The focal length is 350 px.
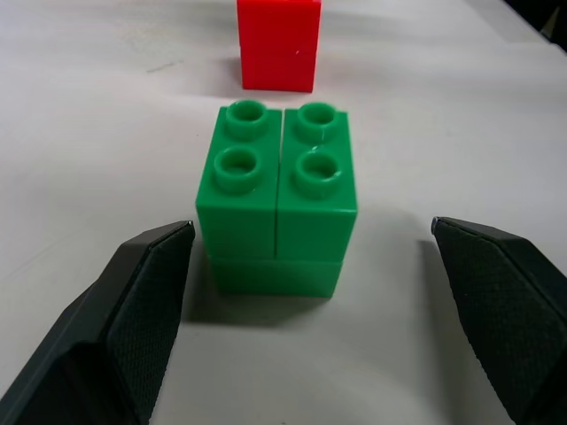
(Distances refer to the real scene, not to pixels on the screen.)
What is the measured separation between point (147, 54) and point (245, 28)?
61 mm

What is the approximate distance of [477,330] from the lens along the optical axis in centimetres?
7.7

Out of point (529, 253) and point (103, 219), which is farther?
point (103, 219)

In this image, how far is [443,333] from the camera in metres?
0.088

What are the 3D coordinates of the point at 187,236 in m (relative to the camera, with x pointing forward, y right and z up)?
(0.093, -0.025, -0.006)

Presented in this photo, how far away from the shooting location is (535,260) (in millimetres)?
66

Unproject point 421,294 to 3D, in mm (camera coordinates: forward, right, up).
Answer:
(94, 37, -22)

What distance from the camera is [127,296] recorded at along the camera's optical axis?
6.2 cm

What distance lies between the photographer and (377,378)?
81 millimetres

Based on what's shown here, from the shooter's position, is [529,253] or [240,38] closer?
[529,253]

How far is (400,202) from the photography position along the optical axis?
4.48 inches

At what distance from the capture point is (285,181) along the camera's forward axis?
73 millimetres

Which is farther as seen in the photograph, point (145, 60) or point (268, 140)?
point (145, 60)

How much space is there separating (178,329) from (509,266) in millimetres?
75

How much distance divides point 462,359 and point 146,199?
10.0 cm

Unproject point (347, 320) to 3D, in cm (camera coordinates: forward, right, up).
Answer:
(8.9, 1.6, -2.8)

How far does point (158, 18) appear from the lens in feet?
0.622

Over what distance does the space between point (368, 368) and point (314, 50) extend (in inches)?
4.65

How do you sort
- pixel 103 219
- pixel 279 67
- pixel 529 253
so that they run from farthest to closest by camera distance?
1. pixel 279 67
2. pixel 103 219
3. pixel 529 253

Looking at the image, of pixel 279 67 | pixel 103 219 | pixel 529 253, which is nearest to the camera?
pixel 529 253

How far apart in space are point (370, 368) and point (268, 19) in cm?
12.3

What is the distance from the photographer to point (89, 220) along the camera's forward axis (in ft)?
0.351

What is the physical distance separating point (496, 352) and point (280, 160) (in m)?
0.060
